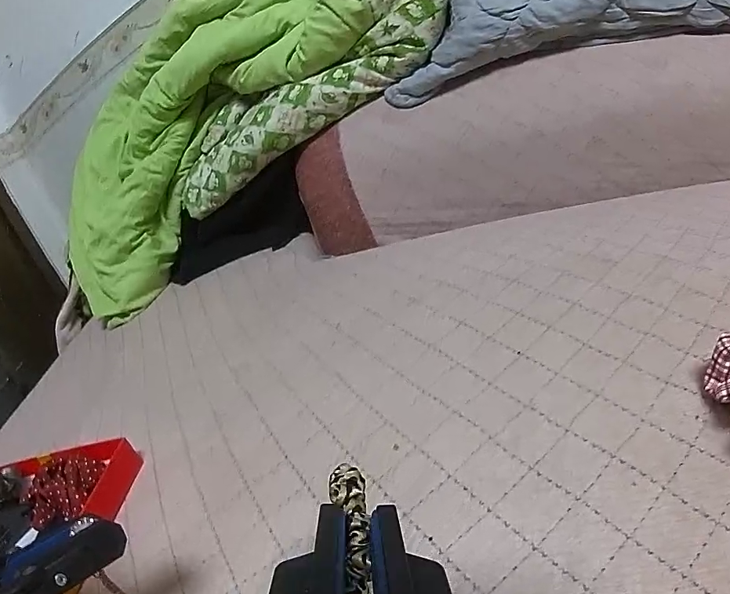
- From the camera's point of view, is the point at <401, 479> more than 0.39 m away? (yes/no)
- no
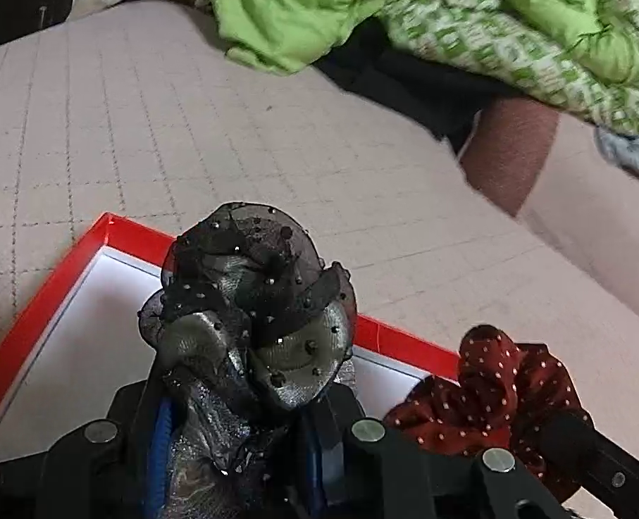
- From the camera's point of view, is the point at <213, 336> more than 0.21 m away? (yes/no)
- no
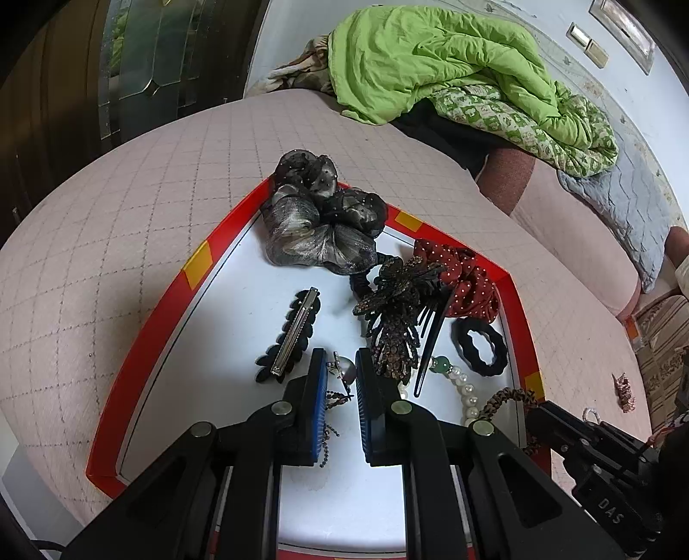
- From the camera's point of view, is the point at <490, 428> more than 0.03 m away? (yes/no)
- yes
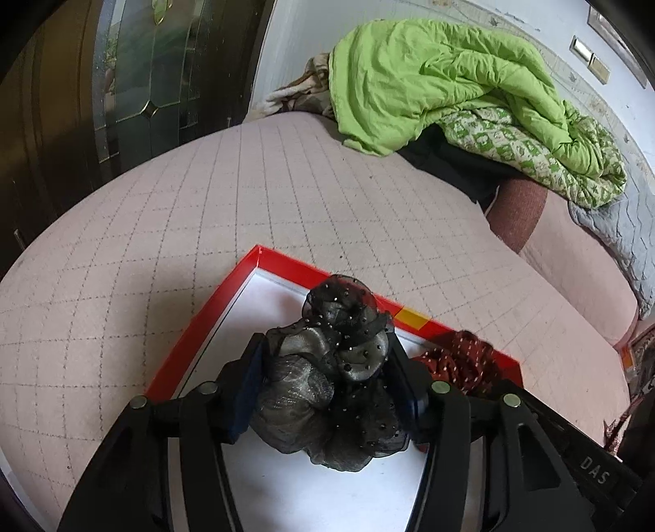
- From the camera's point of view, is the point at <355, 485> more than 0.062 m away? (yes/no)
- yes
